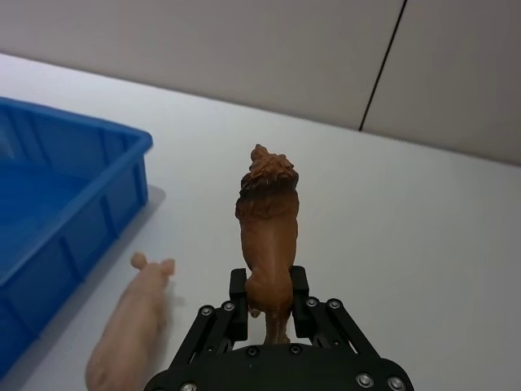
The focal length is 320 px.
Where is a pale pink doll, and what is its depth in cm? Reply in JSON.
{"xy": [131, 327], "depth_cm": 18.0}
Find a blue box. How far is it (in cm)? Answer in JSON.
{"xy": [74, 212], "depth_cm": 21.2}
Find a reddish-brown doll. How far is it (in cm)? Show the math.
Location: (269, 232)
Edges: (261, 311), (270, 152)
Size in pixels = sqrt((270 - 261)^2 + (311 - 152)^2) = 159 px
Physical size ≈ 8.0 cm
Depth = focal length * physical size / size in pixels = 320 * 8.0 / 159 = 16.1 cm
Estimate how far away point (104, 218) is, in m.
0.26
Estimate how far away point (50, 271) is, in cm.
21.0
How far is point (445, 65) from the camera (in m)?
0.42
